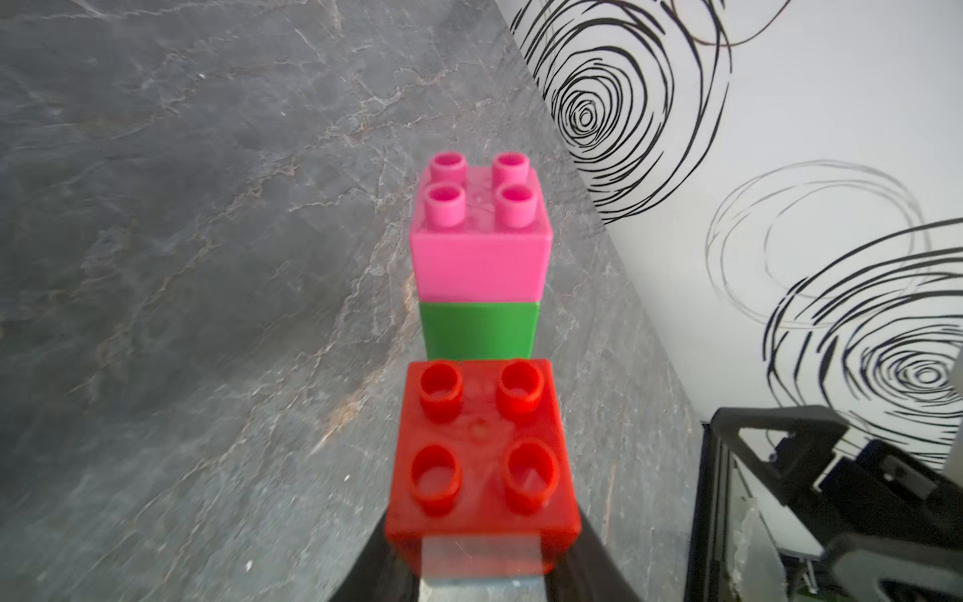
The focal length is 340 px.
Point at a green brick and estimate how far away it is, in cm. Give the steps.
Pixel: (459, 320)
Opposite edges: (422, 331), (534, 331)
Size in the image = 534 - 422 = 112 px
Real size ~ 3.0 cm
Depth = focal length * real size / size in the image = 340 * 3.0 / 112 = 9.1 cm
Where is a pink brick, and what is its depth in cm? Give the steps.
Pixel: (479, 252)
Opposite edges: (411, 227), (550, 227)
Size in the image = 550 - 411 = 139 px
Real size ~ 3.0 cm
Depth = focal length * real size / size in the image = 340 * 3.0 / 139 = 7.3 cm
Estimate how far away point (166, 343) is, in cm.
13.9
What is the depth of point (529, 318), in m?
0.089
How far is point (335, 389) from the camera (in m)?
0.179
